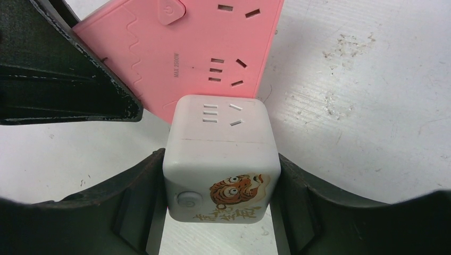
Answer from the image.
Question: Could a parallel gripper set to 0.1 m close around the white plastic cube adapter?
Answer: Yes

